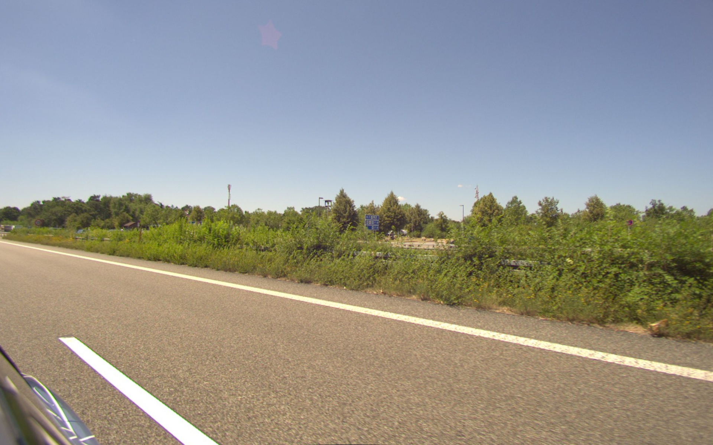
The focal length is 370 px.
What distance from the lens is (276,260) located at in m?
11.2

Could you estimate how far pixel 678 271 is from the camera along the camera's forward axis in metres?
5.58

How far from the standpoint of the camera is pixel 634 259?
6.14 metres

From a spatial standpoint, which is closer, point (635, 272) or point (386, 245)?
point (635, 272)

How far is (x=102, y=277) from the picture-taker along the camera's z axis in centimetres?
1111

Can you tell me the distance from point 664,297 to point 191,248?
14402mm

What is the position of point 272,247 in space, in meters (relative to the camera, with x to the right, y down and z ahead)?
(-2.68, 0.85, 12.53)

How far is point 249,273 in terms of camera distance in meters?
11.4

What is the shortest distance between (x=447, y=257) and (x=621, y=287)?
3.26 meters

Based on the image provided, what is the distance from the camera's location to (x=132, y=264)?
14708 millimetres

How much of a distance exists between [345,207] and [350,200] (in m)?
2.11

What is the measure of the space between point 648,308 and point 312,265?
23.7ft

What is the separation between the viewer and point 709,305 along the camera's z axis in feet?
15.8

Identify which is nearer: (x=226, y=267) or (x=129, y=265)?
(x=226, y=267)

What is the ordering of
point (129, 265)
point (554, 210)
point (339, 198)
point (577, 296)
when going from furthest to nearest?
point (339, 198)
point (554, 210)
point (129, 265)
point (577, 296)

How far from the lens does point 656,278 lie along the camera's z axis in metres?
5.61

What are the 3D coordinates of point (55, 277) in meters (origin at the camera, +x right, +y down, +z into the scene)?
(-9.04, 1.67, 11.32)

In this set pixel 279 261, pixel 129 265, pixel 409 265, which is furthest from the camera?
pixel 129 265

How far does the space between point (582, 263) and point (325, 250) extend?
6610 millimetres

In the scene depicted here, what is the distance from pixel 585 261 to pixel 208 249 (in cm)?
1184

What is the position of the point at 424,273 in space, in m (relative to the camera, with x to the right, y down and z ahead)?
(1.62, 1.13, 8.20)

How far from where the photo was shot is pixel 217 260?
12.8 meters

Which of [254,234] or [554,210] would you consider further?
[554,210]
